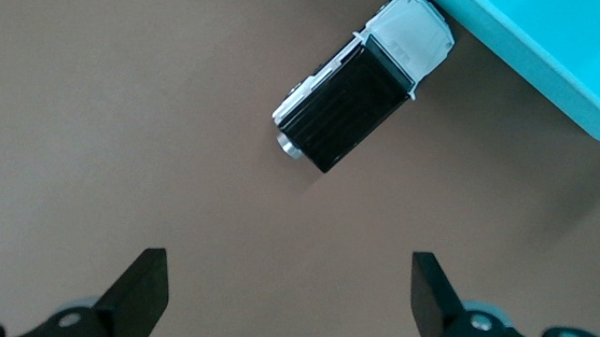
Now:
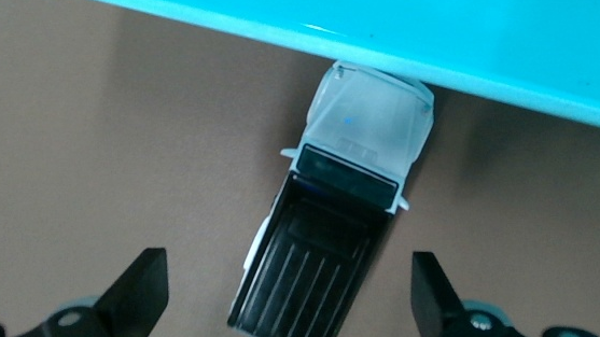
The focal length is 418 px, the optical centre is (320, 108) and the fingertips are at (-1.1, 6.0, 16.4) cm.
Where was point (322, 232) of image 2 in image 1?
[365, 90]
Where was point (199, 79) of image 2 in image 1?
out of view
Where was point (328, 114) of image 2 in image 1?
[390, 22]
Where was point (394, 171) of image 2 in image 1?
[414, 75]
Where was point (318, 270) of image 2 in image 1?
[351, 111]
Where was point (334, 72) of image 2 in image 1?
out of view
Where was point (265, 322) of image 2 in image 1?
[303, 133]
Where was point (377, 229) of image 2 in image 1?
[395, 102]
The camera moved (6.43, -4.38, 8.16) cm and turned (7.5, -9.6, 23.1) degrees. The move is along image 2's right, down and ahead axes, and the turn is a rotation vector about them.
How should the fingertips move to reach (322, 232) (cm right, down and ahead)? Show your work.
In image 1: (365, 90)
Lens distortion: small
With the camera's turn undone = (365, 90) rotated by (-7.5, 9.6, -23.1) degrees = (436, 113)
Disparity in y = 113 - 232 = -119 px
Pixels from centre = 113 - 108 = 5 px
Depth = (focal length × move down - pixels from centre × move ahead) / disparity = (418 × (-4.38) - 5 × 8.16) / (-119) = (-1830.84 - 40.8) / (-119) = -1871.64 / (-119) = 15.7 cm
Right of the camera = (x - centre x) × depth / focal length = (322 - 320) × 15.7 / 418 = 0.1 cm
Down from the camera = (y - centre y) × depth / focal length = (232 - 108) × 15.7 / 418 = 4.7 cm
Offset = (right, down, depth) - fingertips = (0.1, 4.7, 15.7) - (-1.1, 6.0, 16.4) = (1.2, -1.3, -0.7) cm
Between the fingers? maybe
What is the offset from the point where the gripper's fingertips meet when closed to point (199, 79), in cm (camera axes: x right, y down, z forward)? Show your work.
In image 1: out of view, so can't triangulate
Depth ≈ 20.8 cm
Right of the camera = (x - centre x) × depth / focal length = (199 - 320) × 20.8 / 418 = -6.0 cm
Down from the camera = (y - centre y) × depth / focal length = (79 - 108) × 20.8 / 418 = -1.4 cm
Offset = (right, down, depth) - fingertips = (-6.0, -1.4, 20.8) - (-1.1, 6.0, 16.4) = (-4.9, -7.4, 4.4) cm
Between the fingers? no
